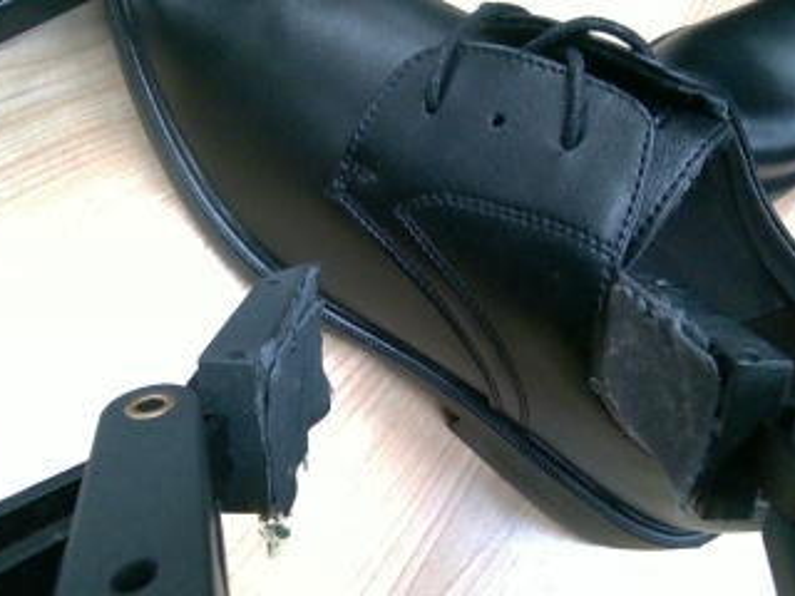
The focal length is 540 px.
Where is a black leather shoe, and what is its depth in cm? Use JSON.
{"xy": [473, 157], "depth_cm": 12.5}
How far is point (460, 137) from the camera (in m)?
0.127
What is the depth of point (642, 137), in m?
0.114
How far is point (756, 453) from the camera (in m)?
0.074
